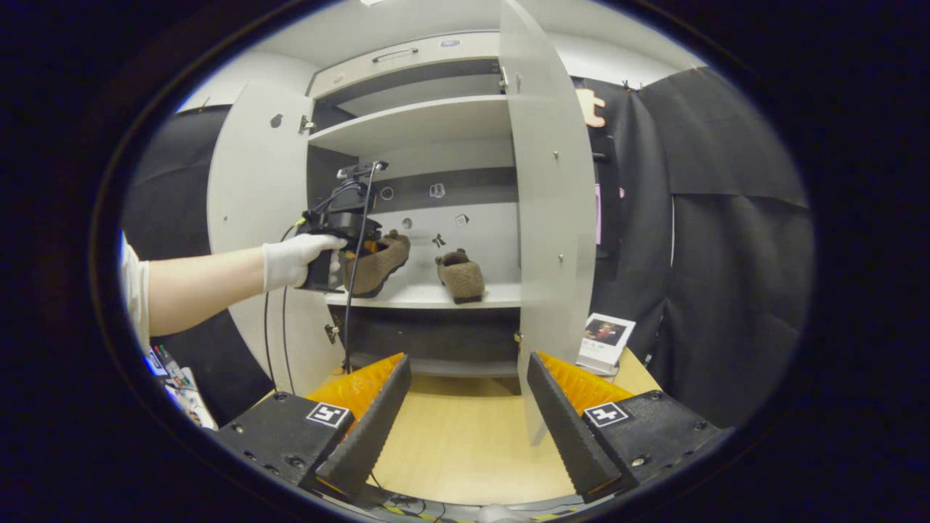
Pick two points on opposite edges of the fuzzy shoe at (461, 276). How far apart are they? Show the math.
Actual size ≈ 7.5 cm
Endpoints: (443, 284), (480, 270)
Size in the image = √((480 - 443)² + (284 - 270)²) = 40 px
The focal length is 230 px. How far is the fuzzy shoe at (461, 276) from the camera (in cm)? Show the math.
Depth = focal length × actual size / size in the image = 230 × 7.5 / 40 = 43.1 cm
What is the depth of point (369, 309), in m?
0.695
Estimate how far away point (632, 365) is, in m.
0.540
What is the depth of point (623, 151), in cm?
72.9
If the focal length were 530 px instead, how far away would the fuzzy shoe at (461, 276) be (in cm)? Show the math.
Depth = focal length × actual size / size in the image = 530 × 7.5 / 40 = 99.4 cm
